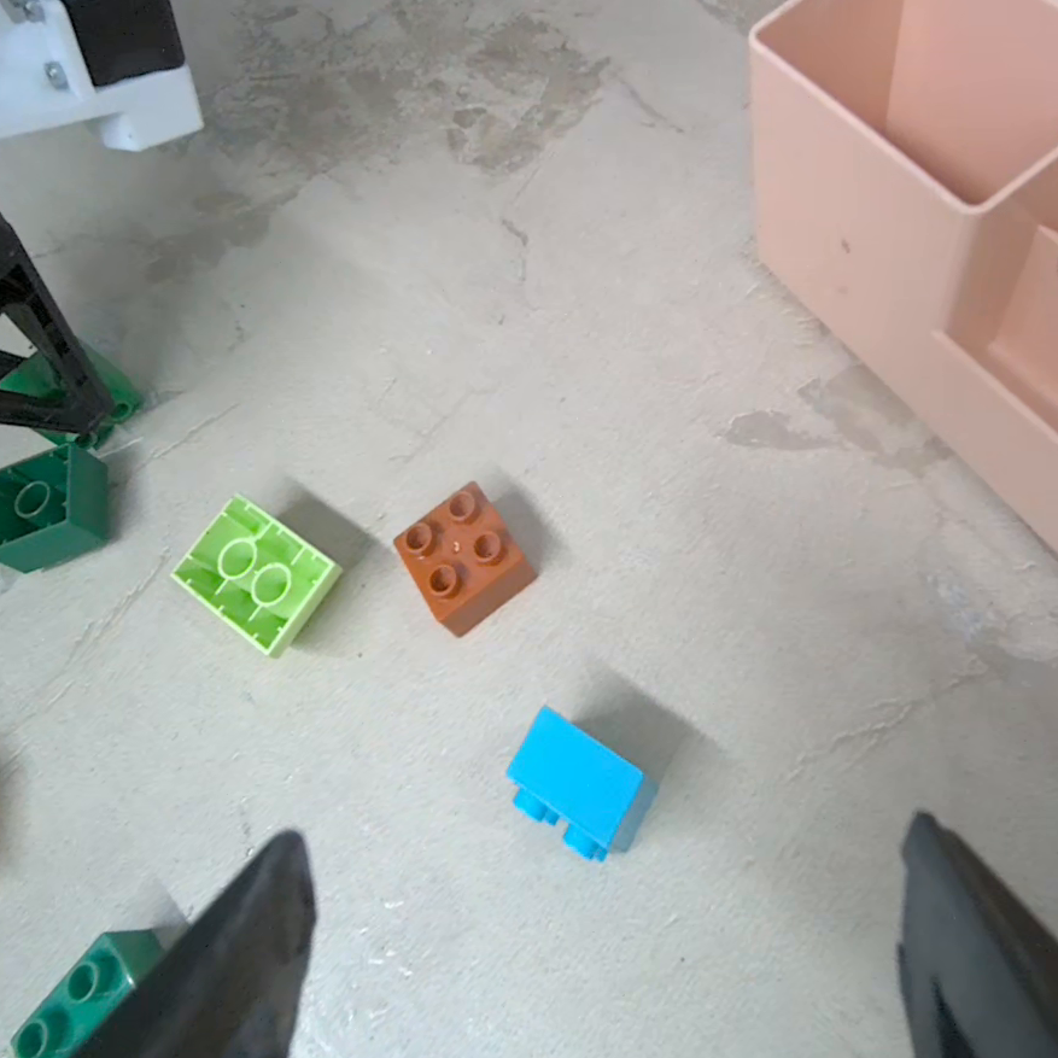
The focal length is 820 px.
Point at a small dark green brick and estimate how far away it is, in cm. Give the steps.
Position in the image: (46, 509)
Endpoints: (23, 460), (68, 561)
Size in pixels = sqrt((68 - 23)^2 + (561 - 460)^2) = 111 px
Physical size ≈ 4.0 cm
Depth = focal length * physical size / size in pixels = 820 * 4.0 / 111 = 29.5 cm
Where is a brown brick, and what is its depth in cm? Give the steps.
Position in the image: (462, 557)
Endpoints: (429, 512), (498, 608)
Size in pixels = sqrt((498 - 429)^2 + (608 - 512)^2) = 118 px
Physical size ≈ 3.6 cm
Depth = focal length * physical size / size in pixels = 820 * 3.6 / 118 = 25.0 cm
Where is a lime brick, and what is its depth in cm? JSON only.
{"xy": [255, 572], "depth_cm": 25.9}
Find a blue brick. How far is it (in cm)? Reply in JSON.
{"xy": [577, 783], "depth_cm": 20.5}
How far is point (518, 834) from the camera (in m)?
0.232
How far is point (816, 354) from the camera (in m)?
0.286
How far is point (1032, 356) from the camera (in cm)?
24.2
